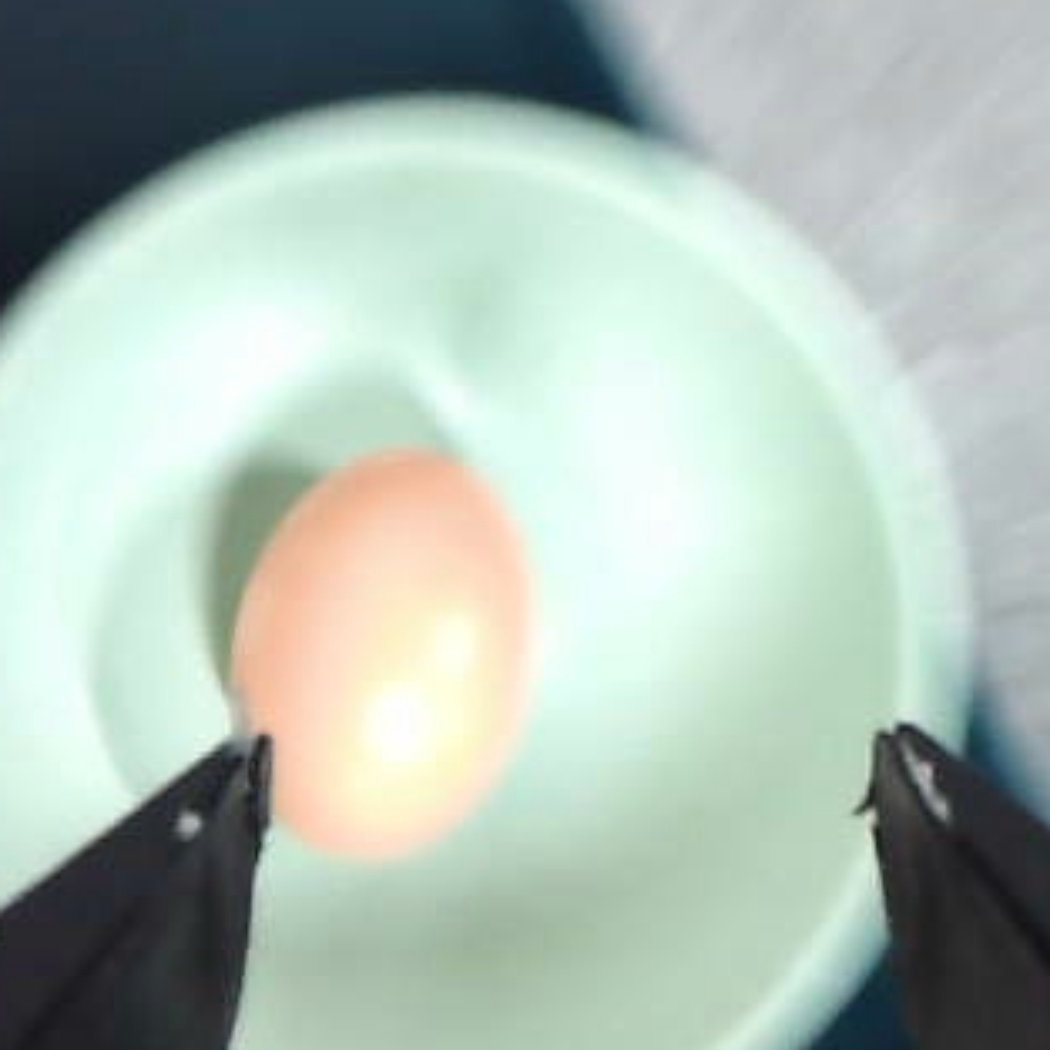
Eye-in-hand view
<question>I want to know how far the egg at (384, 612) is from the green bowl at (501, 1014). Give it in mm. No need to be exact.</question>
<answer>The distance is about 60 millimeters.</answer>
<question>Jaw opening for the egg? Give it in mm. No need to be exact.</question>
<answer>Best guess: 46 millimeters.</answer>
